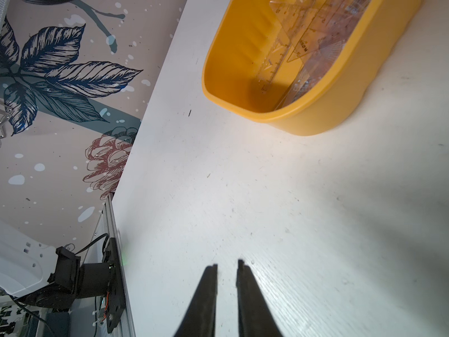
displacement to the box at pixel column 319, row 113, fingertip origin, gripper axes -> right 2.6 inches, then up 2.4 inches, then forward 2.8 inches
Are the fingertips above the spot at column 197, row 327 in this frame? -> yes
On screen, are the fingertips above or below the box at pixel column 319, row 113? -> below
